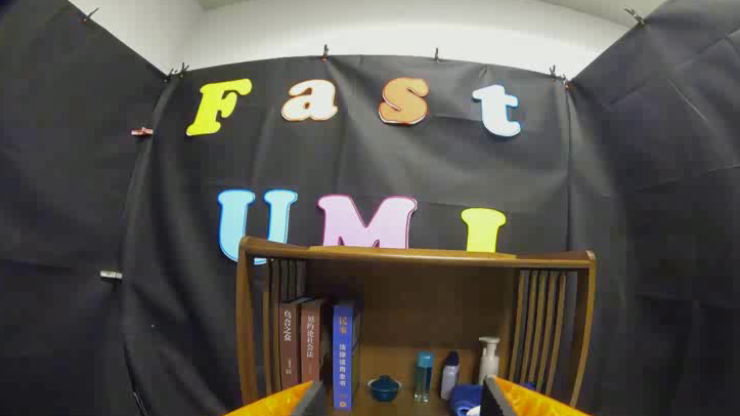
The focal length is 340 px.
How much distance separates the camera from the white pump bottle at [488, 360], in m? The white pump bottle at [488, 360] lies at roughly 0.650 metres from the camera.
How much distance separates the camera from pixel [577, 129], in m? Pixel [577, 129] lies at roughly 1.161 metres from the camera.
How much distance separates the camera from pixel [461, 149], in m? Pixel [461, 149] lies at roughly 1.199 metres from the camera.
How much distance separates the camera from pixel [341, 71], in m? Pixel [341, 71] lies at roughly 1.365 metres from the camera.
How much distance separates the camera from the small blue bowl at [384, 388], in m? The small blue bowl at [384, 388] lies at roughly 0.639 metres from the camera.
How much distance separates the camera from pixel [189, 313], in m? Pixel [189, 313] lies at roughly 1.121 metres from the camera.
